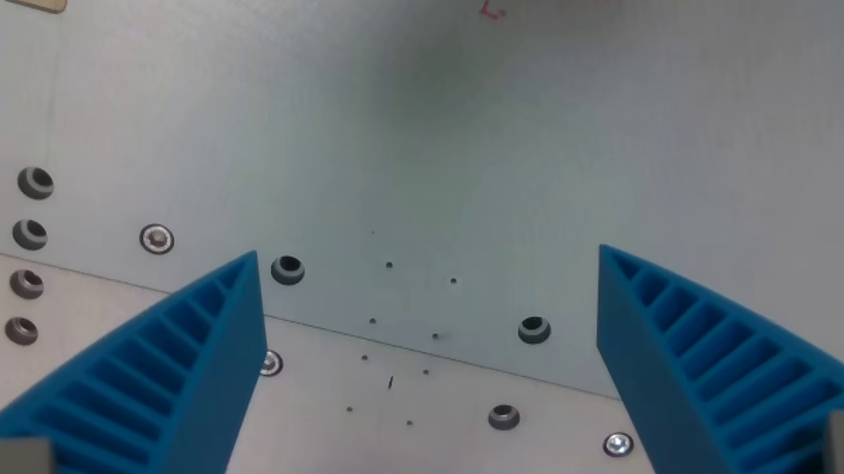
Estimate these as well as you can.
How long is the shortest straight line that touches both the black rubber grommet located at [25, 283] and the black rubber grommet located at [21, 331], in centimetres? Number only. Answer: 1.4
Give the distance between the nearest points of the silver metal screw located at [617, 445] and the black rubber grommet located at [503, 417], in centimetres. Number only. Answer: 5.2
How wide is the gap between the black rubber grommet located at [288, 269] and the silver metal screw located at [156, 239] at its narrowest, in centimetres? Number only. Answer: 5.2
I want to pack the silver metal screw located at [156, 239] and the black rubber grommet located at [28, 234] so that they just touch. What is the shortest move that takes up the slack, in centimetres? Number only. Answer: 4.9
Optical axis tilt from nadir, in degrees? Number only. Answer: 24
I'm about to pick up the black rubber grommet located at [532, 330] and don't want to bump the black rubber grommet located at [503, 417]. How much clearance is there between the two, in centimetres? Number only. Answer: 4.2
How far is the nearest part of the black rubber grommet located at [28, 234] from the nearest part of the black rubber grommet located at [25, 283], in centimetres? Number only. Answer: 1.3
